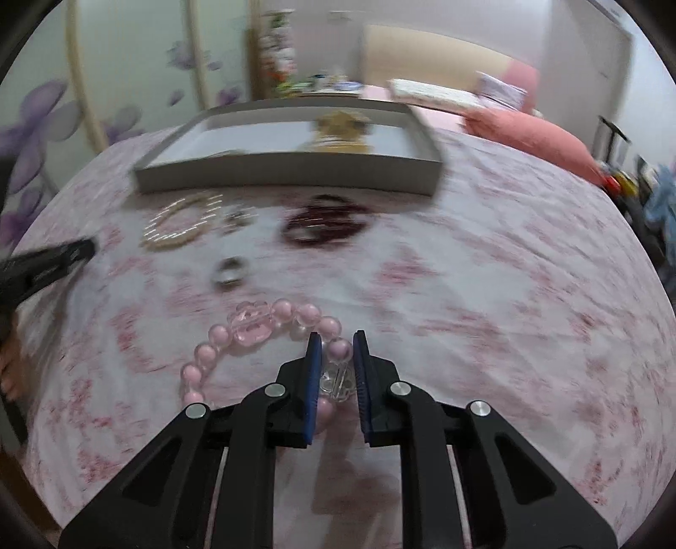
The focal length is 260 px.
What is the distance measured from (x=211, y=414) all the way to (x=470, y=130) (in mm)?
1505

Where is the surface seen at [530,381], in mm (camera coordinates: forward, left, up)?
(110, -110, -61)

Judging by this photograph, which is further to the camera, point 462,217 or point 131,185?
point 131,185

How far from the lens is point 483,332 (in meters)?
0.132

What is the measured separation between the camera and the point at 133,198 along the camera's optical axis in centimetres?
22.4

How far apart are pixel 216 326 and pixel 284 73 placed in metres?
2.121

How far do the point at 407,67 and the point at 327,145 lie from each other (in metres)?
1.975

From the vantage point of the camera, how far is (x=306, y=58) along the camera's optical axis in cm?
154.0

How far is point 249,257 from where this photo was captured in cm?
16.6

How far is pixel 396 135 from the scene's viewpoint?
0.987ft

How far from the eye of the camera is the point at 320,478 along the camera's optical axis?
0.285 ft

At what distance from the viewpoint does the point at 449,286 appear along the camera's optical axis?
0.153 metres

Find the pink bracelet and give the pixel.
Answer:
[254,334]

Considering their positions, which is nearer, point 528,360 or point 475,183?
point 528,360

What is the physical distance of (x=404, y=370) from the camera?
0.121m

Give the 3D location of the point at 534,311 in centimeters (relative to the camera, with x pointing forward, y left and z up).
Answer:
(13.9, -13.3, -2.6)

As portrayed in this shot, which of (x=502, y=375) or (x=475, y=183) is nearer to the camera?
(x=502, y=375)

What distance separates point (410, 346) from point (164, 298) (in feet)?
0.504
